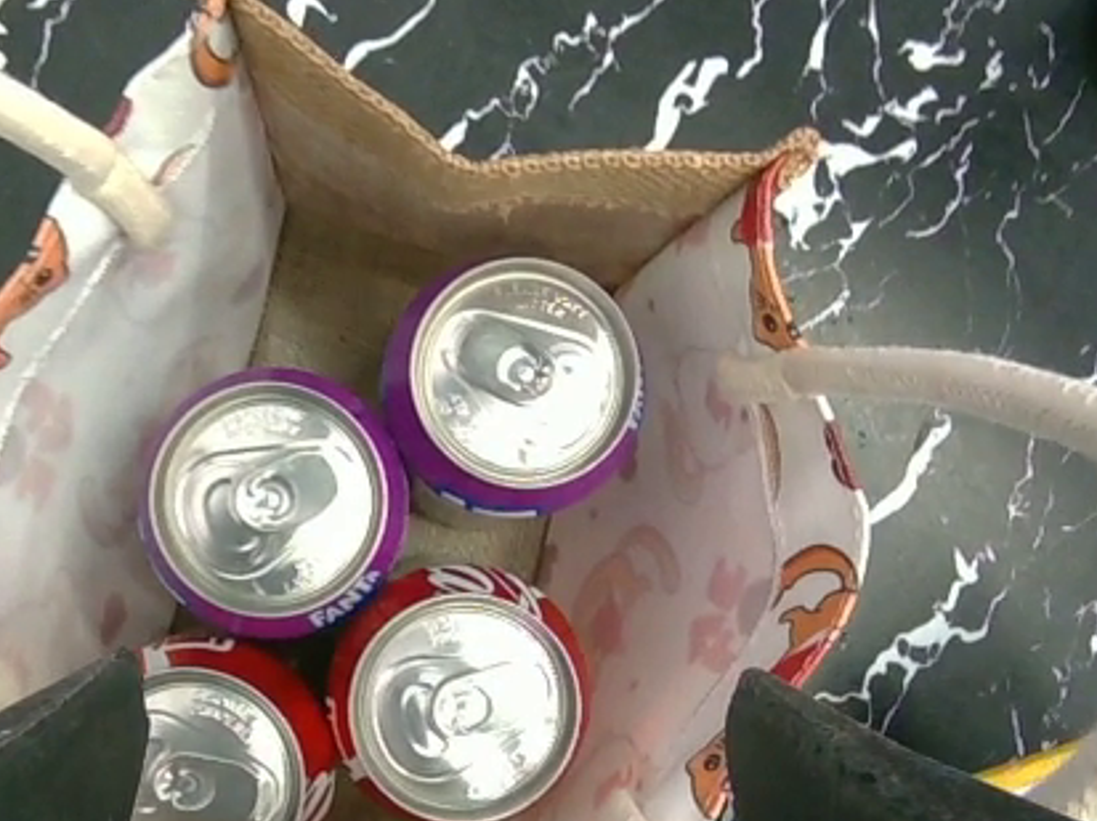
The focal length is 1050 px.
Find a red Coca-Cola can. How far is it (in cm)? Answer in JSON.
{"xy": [458, 668], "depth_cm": 23.9}
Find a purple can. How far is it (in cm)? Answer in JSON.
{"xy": [277, 506], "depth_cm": 23.5}
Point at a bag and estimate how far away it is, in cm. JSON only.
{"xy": [258, 213], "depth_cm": 28.3}
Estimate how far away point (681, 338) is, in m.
0.27
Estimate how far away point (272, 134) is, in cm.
24.8
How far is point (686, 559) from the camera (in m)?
0.28
